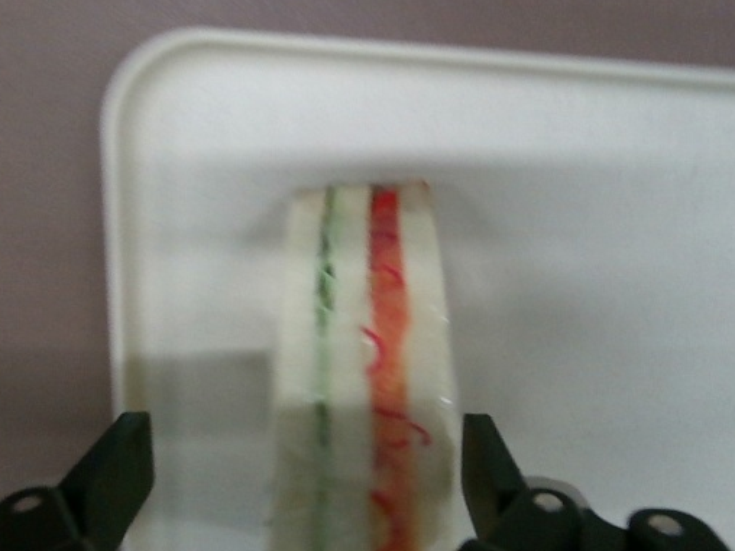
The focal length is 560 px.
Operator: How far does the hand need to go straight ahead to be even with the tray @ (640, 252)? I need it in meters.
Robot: approximately 0.053 m
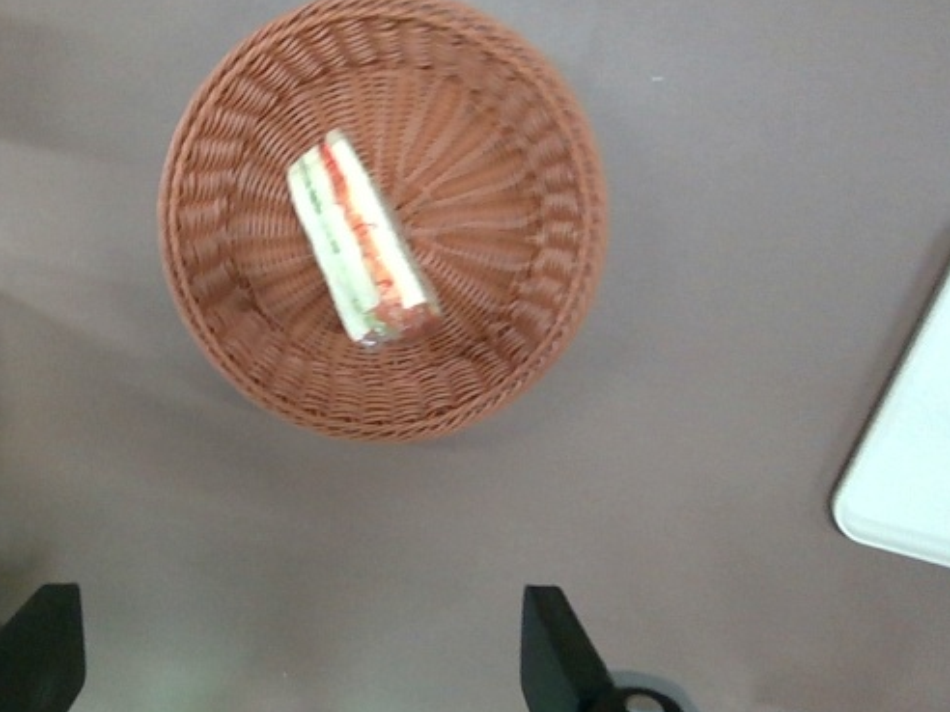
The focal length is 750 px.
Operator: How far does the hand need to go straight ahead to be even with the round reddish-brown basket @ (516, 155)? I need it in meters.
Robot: approximately 0.375 m
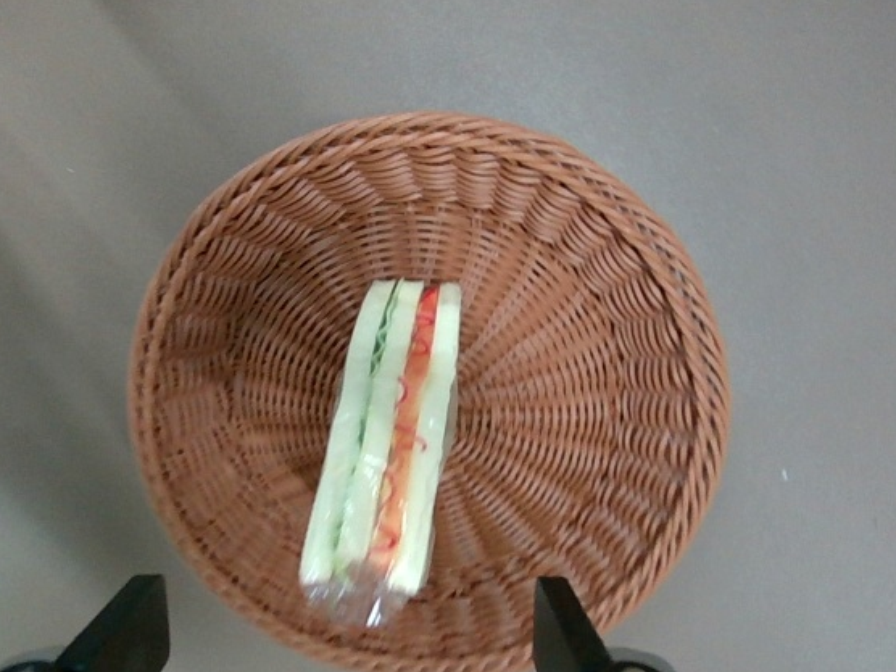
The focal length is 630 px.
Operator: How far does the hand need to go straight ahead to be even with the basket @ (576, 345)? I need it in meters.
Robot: approximately 0.175 m
